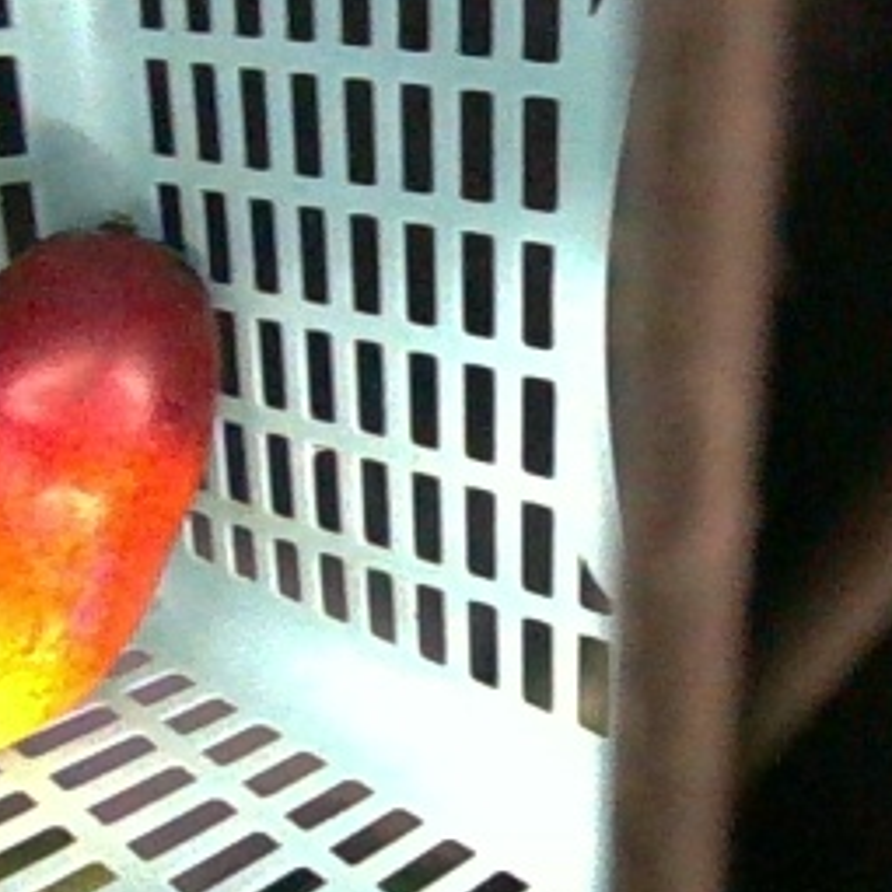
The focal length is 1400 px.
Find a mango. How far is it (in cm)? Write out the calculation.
Pixel: (47, 487)
Endpoints: (5, 742), (85, 231)
Size in pixels = √((85 - 5)² + (742 - 231)²) = 517 px
Actual size ≈ 10.9 cm
Distance = focal length × actual size / size in pixels = 1400 × 10.9 / 517 = 29.5 cm
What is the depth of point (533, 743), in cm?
28.9
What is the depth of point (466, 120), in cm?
25.5
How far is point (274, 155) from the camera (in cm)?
28.4
